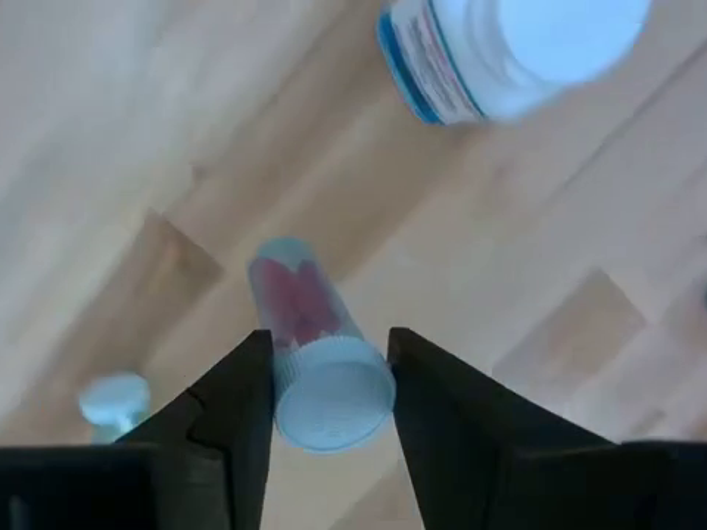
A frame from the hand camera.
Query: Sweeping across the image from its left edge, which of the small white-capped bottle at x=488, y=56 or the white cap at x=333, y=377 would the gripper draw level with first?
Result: the white cap
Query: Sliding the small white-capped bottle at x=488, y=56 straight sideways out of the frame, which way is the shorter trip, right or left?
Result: right
